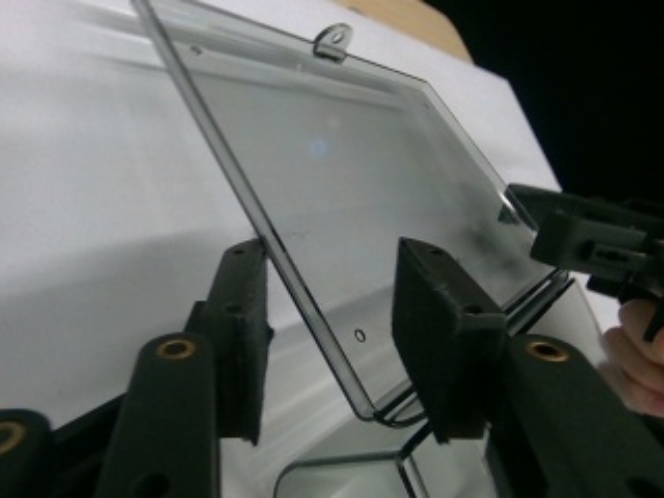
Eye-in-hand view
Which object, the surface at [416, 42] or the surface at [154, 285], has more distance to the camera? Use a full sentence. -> In this photo, of the surface at [416, 42] and the surface at [154, 285], the more distant one is the surface at [416, 42].
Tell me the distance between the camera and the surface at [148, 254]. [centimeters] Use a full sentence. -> In this image, the depth of the surface at [148, 254] is roughly 11.2 centimeters.
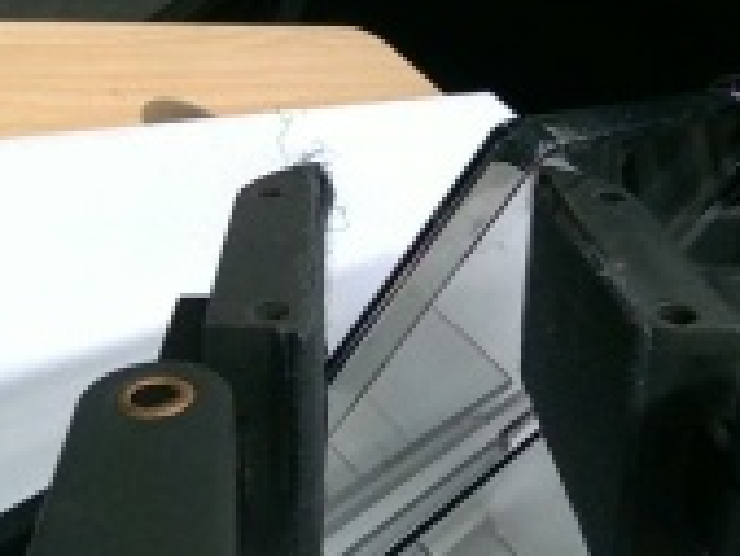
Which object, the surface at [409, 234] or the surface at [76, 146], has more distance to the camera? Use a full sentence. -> In this photo, of the surface at [409, 234] and the surface at [76, 146], the more distant one is the surface at [409, 234].
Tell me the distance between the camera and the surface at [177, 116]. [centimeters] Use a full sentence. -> In this image, the depth of the surface at [177, 116] is roughly 43.4 centimeters.
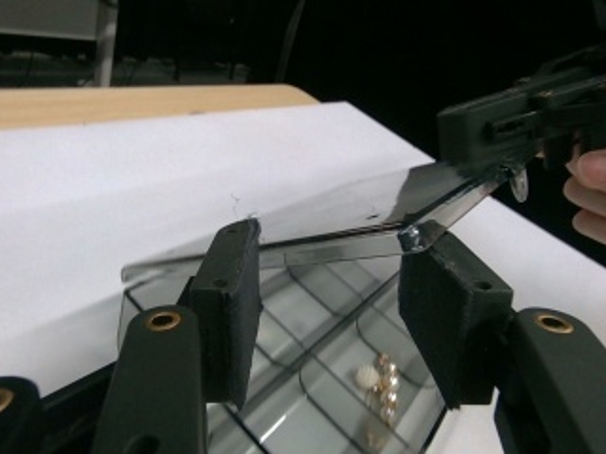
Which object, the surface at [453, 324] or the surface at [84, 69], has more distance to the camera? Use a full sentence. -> In this photo, of the surface at [453, 324] and the surface at [84, 69], the more distant one is the surface at [84, 69].
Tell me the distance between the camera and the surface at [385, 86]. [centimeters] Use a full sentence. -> In this image, the depth of the surface at [385, 86] is roughly 130.5 centimeters.
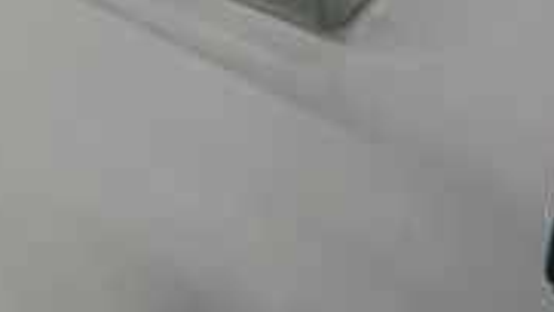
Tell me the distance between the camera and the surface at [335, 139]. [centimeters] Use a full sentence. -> In this image, the depth of the surface at [335, 139] is roughly 18.4 centimeters.
